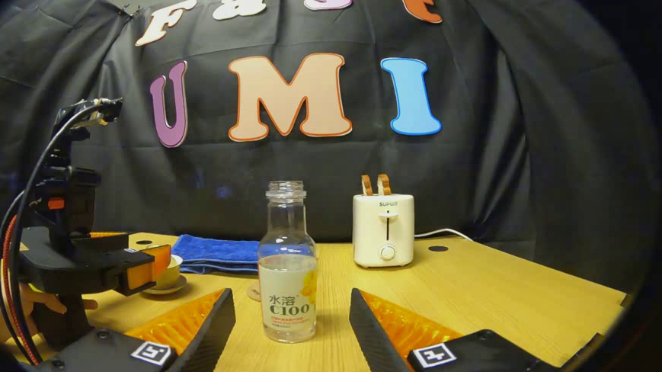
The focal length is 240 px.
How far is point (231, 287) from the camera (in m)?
0.393
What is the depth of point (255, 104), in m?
0.695
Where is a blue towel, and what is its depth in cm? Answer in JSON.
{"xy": [211, 255], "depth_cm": 46.6}
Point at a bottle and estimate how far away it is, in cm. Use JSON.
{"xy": [286, 248], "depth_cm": 22.4}
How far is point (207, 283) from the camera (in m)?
0.404
